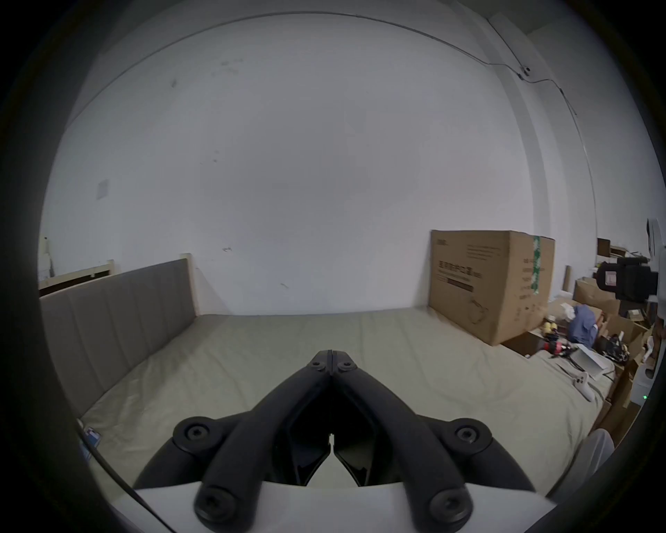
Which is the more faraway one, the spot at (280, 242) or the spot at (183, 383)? the spot at (280, 242)
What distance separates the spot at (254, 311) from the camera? 109.7 cm
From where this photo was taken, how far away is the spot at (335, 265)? 111.7 cm
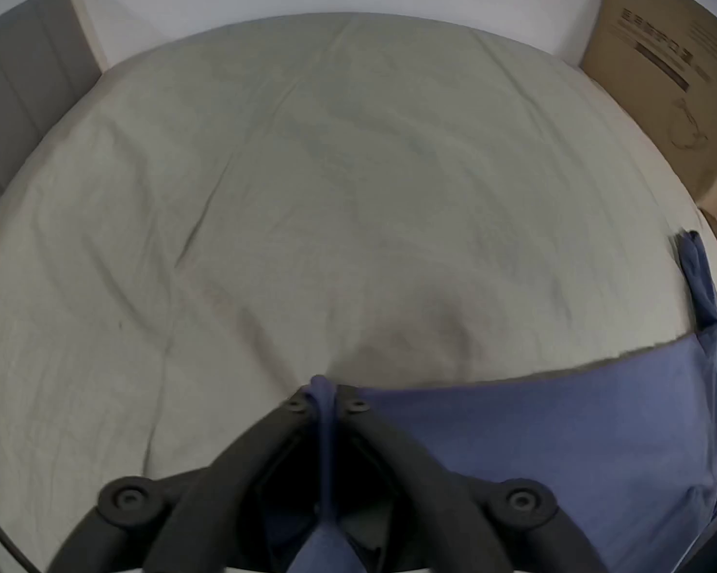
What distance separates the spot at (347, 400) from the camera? 9.4 cm
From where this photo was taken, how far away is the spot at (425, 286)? 13.7 cm
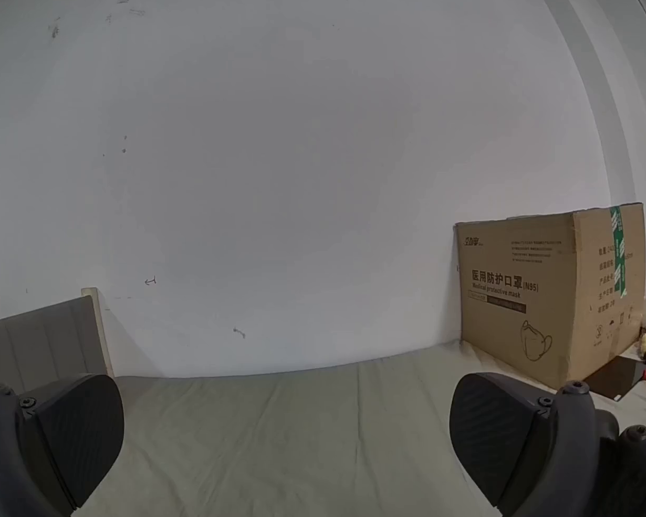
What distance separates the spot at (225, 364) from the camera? 107.7 cm
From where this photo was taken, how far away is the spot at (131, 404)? 77.9 cm
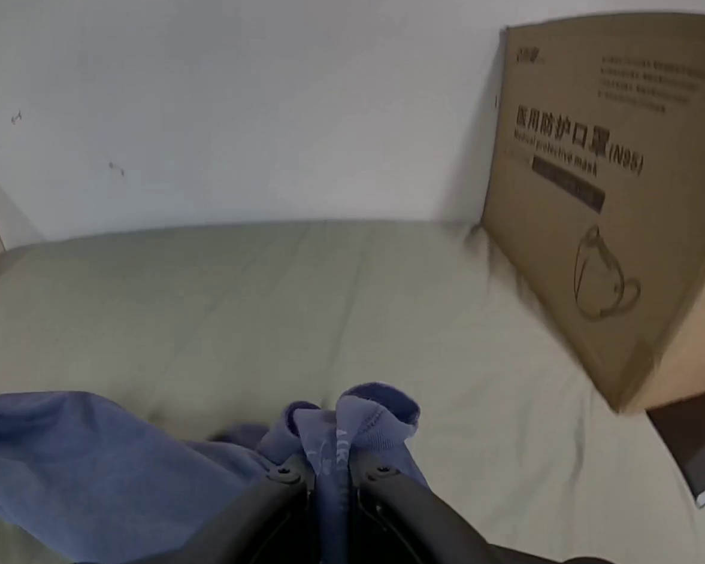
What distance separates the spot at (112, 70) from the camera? 56.1 cm
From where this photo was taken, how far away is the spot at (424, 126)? 71.1 cm
